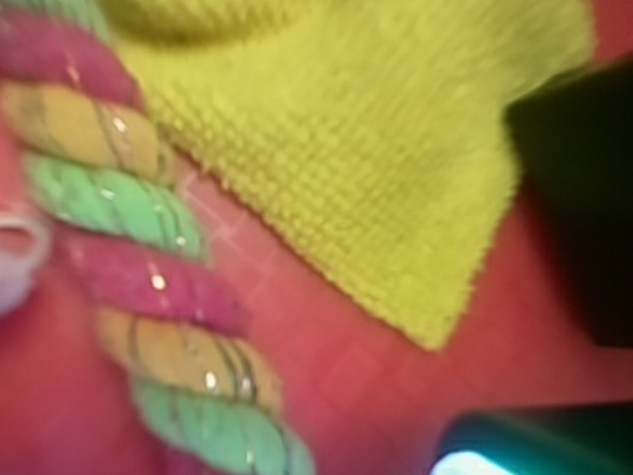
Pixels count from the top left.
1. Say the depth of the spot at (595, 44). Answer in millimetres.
about 99 millimetres
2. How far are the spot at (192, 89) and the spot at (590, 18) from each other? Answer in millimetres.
about 65 millimetres
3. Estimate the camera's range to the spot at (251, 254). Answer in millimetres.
about 81 millimetres
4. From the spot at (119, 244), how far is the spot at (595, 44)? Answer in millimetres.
about 81 millimetres
